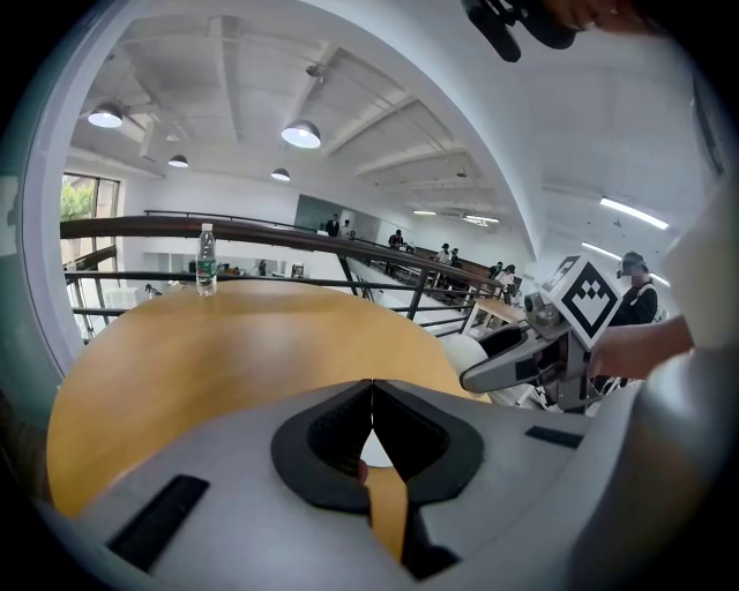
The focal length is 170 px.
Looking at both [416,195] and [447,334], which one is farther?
[416,195]

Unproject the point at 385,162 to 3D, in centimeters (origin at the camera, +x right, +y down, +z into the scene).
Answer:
(45.2, -400.0, 454.9)

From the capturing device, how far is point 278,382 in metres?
0.27

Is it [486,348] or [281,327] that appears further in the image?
[281,327]

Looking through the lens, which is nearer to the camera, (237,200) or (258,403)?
(258,403)

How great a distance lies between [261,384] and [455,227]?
6726 millimetres

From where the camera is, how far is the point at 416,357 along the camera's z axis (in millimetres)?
467

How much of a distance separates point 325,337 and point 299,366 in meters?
0.13

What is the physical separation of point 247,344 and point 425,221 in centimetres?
675.4

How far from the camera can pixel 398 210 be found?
621.9 centimetres

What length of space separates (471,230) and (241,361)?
6.77m

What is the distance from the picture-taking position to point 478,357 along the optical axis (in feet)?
0.55

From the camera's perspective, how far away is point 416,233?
242.73 inches

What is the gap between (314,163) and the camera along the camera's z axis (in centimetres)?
490.7

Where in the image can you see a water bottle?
[204,261]

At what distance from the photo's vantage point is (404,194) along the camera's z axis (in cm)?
605.5

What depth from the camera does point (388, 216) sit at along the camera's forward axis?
6.37 metres

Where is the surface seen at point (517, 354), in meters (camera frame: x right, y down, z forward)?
(0.140, 0.059, 0.131)
